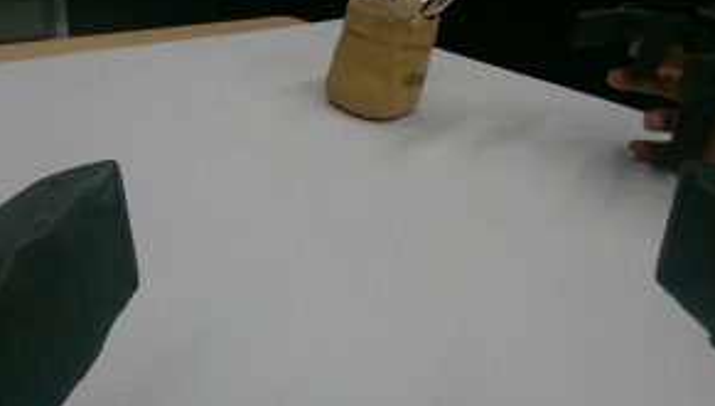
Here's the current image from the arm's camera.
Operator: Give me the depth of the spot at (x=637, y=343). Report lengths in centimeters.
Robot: I'd say 23.6 centimeters.
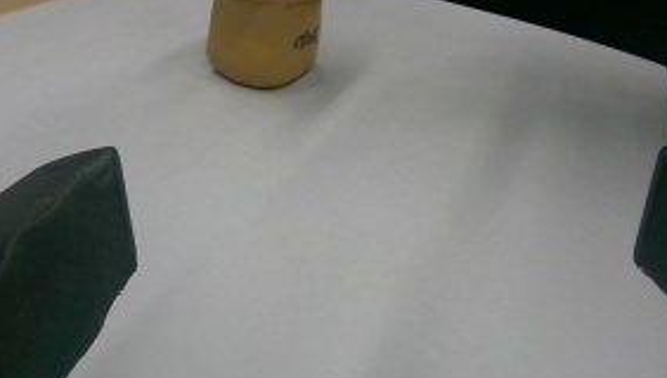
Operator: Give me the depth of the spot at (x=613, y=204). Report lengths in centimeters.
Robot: I'd say 30.3 centimeters.
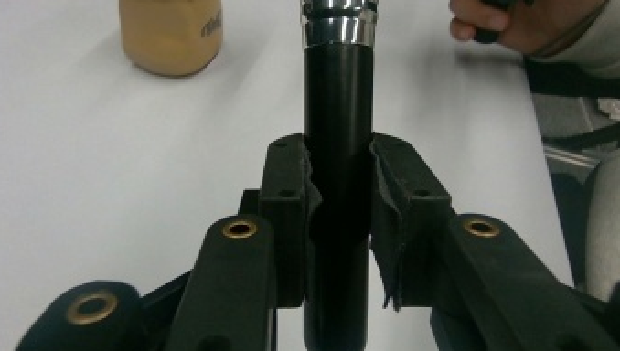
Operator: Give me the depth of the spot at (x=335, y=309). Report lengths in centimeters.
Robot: I'd say 9.4 centimeters.
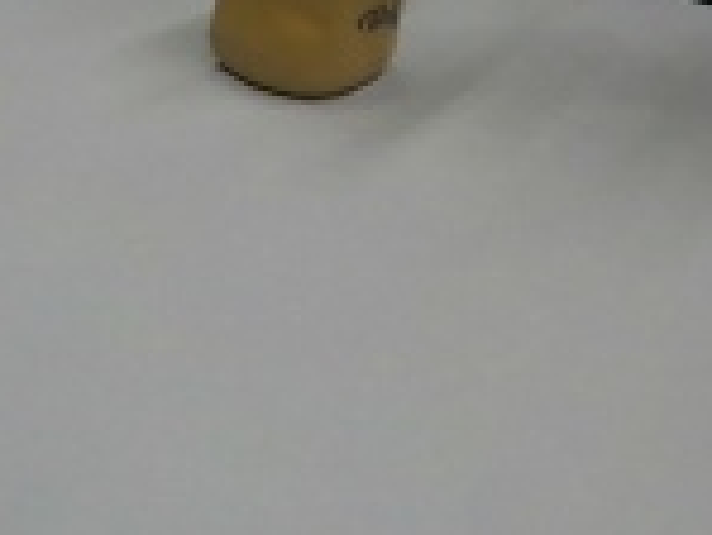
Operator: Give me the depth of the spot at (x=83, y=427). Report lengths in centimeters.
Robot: I'd say 24.1 centimeters.
